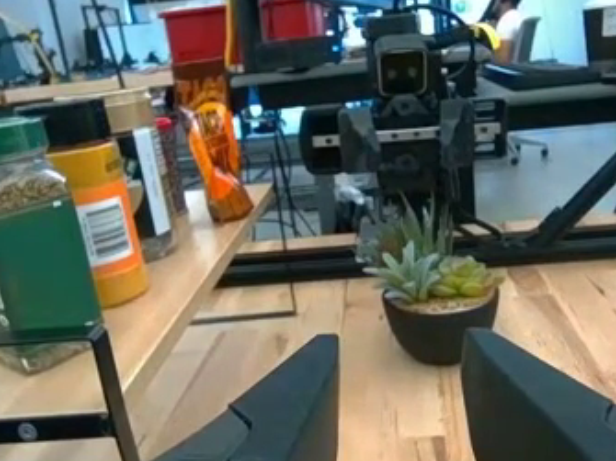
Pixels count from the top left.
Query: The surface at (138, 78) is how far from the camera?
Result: Roughly 2291 mm
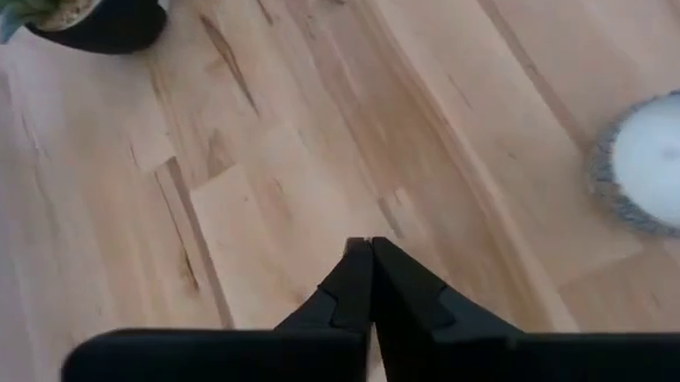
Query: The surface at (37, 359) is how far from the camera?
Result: Roughly 283 mm
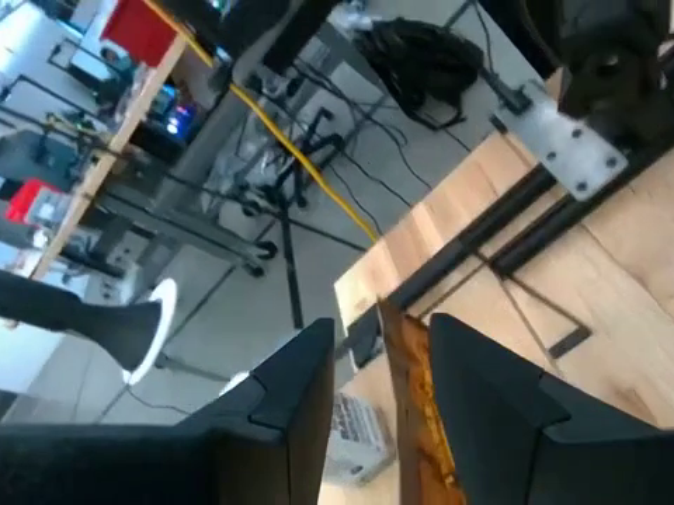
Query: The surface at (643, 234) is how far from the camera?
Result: Roughly 363 mm
